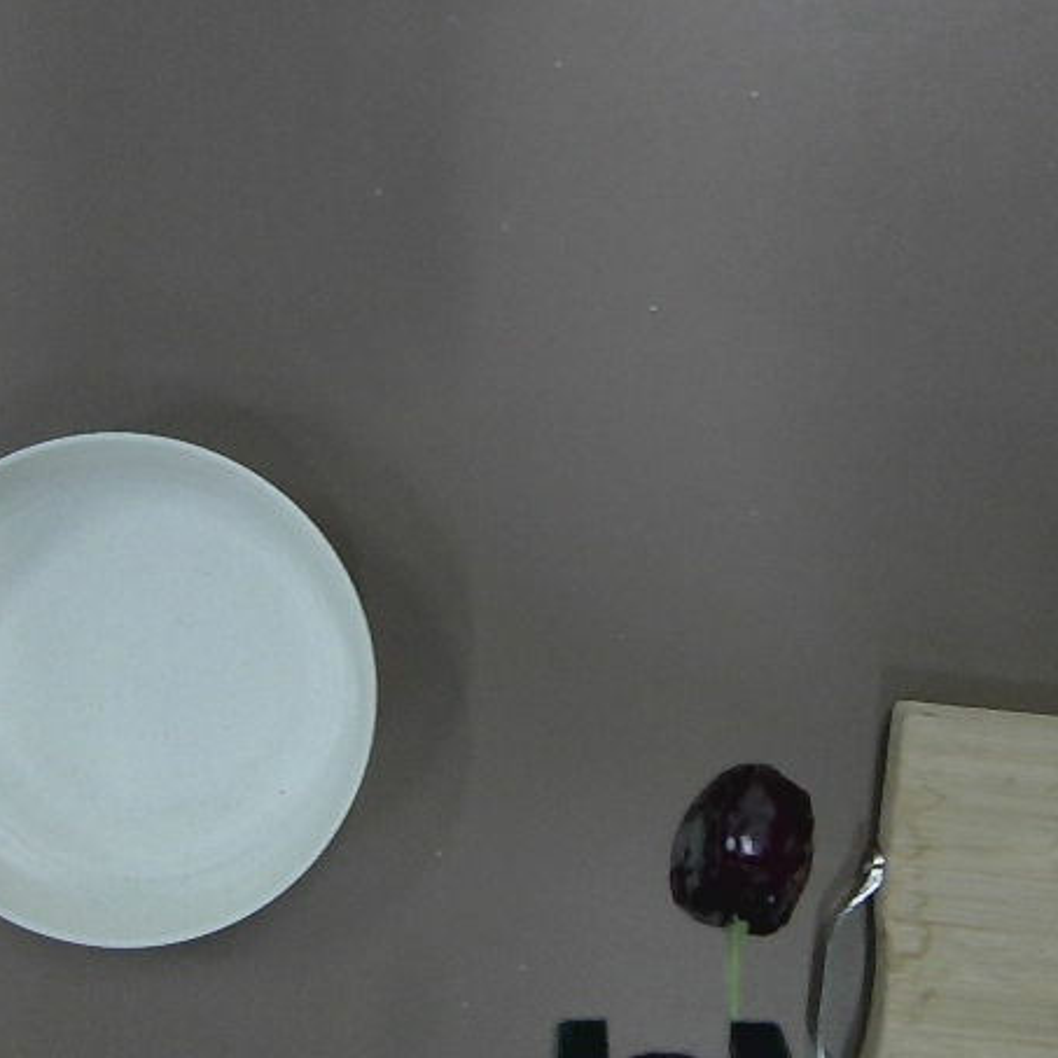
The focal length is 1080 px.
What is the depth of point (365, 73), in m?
0.436
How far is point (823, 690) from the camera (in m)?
0.443
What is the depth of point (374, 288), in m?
0.438
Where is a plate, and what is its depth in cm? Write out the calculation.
Location: (117, 662)
Endpoints: (119, 433), (119, 947)
Apparent size = 947 − 433 = 514 px
True size ≈ 20.2 cm
Depth = focal length × true size / apparent size = 1080 × 20.2 / 514 = 42.4 cm
